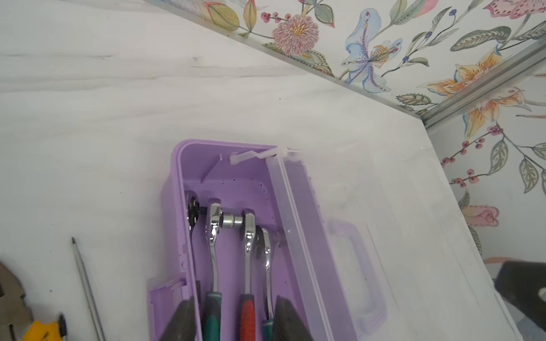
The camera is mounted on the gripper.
Q1. Find the depth of the purple C-shaped handle at (374, 278). (Unit: centimetres) No need to be exact. Format: JSON
A1. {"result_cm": 41}

Q2. Distance of the surface at (237, 267) from camera < 49 cm? Format: JSON
A2. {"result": true}

Q3. camera to the surface at (191, 269) distance pls
(Unit: centimetres) No need to be exact. Format: JSON
A3. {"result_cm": 21}

Q4. Tell me if the surface at (90, 260) is farther away than the surface at (405, 249). Format: JSON
A4. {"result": false}

Q5. What's the camera depth reading for the surface at (462, 105) in centimetres? No need to be exact. Format: JSON
A5. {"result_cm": 75}

Q6. does the surface at (497, 80) sit closer to the lens than the surface at (225, 320) does
Format: JSON
A6. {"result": false}

